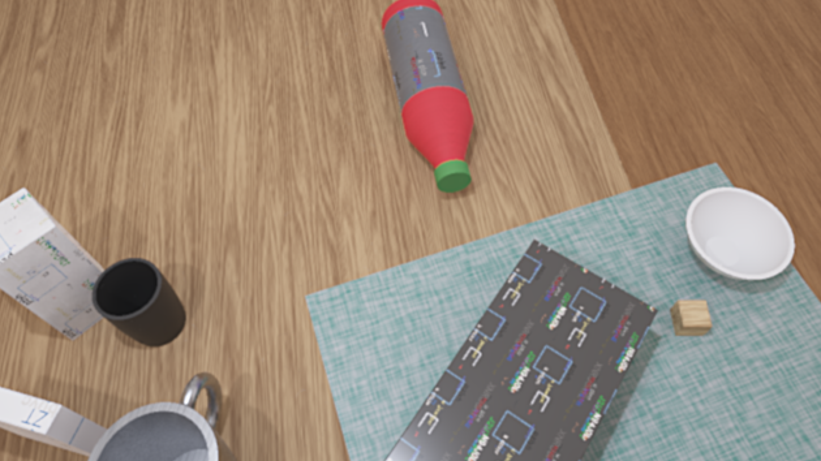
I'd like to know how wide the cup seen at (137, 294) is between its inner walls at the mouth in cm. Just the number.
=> 4.2
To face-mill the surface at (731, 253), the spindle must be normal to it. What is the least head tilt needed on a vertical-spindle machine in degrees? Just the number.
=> 1
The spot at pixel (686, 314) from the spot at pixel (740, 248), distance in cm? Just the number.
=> 9.6
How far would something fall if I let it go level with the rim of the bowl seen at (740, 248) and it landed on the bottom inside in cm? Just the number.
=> 3.5
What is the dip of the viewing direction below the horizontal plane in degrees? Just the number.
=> 61
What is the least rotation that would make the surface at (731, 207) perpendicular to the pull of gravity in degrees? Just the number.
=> 57
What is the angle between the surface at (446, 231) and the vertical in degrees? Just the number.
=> 90
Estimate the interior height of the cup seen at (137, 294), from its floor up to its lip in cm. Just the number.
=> 6.3
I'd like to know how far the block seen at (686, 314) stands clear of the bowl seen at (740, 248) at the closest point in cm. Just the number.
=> 2.4
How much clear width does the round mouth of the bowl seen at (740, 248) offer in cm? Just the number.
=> 7.6
